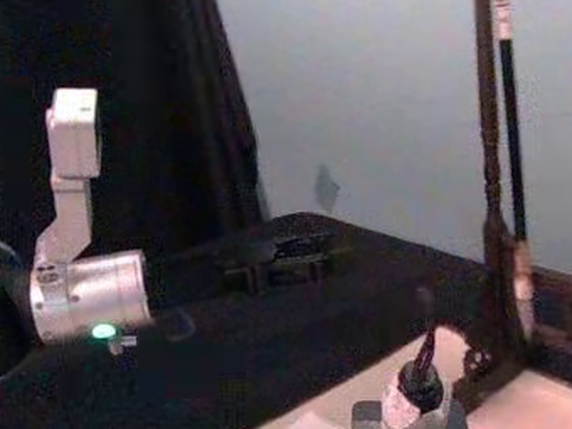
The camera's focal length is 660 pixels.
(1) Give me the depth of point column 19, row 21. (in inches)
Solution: Approximately 38.1 inches
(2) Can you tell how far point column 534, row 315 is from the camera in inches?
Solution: Approximately 18.1 inches
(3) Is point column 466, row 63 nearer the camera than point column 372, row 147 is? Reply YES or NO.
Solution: YES
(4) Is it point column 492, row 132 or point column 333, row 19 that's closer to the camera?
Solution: Point column 492, row 132
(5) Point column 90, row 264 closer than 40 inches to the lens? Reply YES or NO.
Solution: YES
